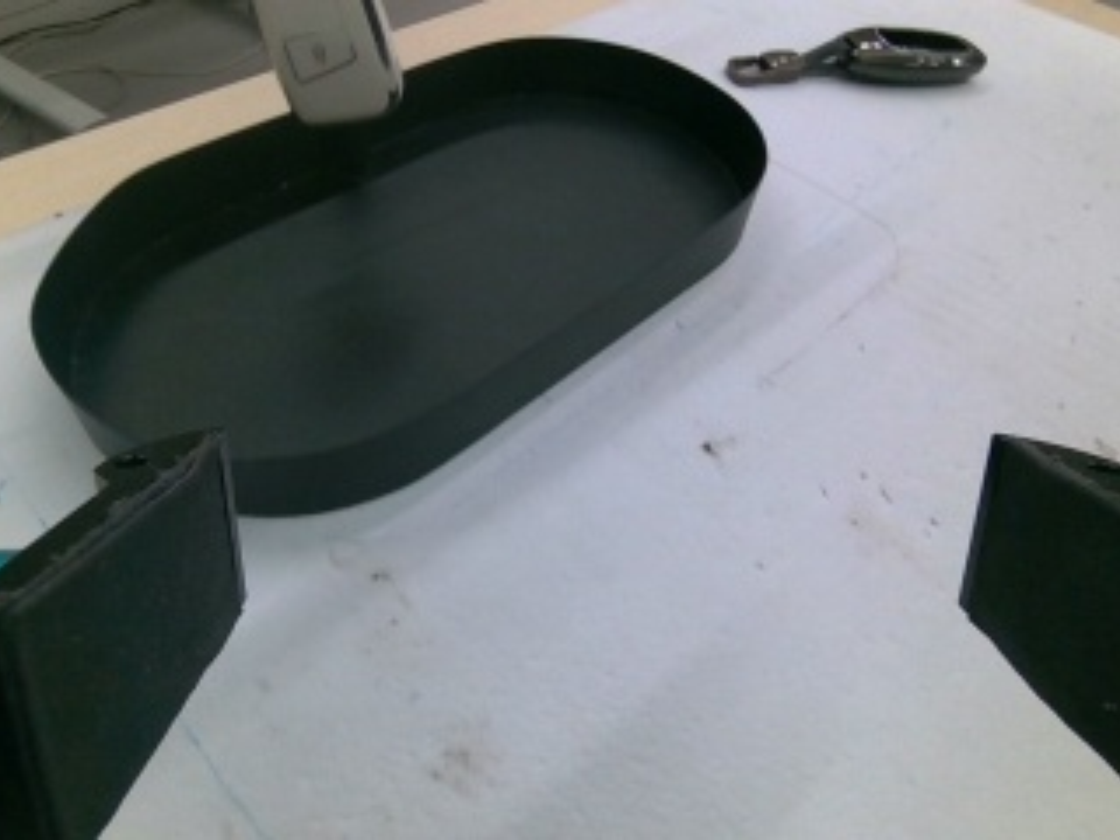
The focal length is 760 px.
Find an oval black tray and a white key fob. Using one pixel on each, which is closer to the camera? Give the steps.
Oval black tray: at (327, 288), depth ≈ 28.3 cm
White key fob: at (341, 78), depth ≈ 24.7 cm
Compare the depths: 24.7 < 28.3
Closer: white key fob
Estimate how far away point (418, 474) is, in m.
0.232
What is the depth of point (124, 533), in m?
0.068
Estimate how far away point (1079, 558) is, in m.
0.078
